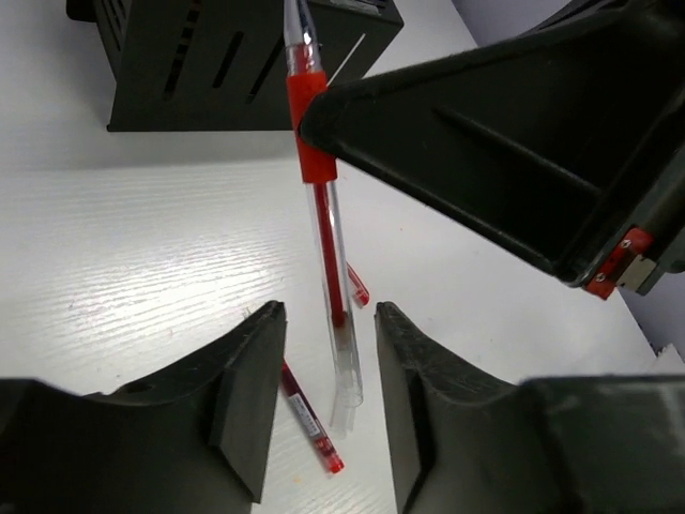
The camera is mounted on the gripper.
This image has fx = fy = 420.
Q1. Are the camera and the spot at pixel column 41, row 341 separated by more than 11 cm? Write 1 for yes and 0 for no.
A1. 1

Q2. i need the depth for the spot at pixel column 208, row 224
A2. Estimated at 29.9 cm.

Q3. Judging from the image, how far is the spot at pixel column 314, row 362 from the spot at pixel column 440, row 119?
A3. About 22.6 cm apart.

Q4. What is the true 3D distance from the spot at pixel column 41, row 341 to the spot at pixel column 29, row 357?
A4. It comes to 0.9 cm.

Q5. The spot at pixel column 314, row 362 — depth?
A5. Close to 30.1 cm.

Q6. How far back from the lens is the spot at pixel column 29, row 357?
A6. It's roughly 21.3 cm from the lens.

